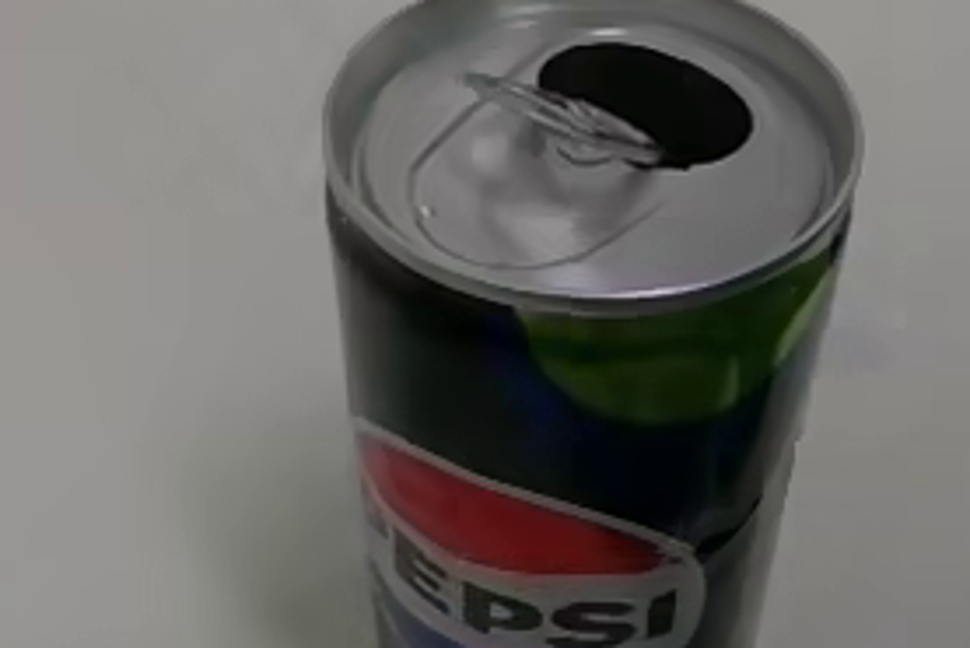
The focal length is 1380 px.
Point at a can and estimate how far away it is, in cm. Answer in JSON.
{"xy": [593, 397], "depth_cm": 12.3}
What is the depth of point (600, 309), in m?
0.117
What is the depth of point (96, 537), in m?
0.219
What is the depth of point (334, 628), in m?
0.207
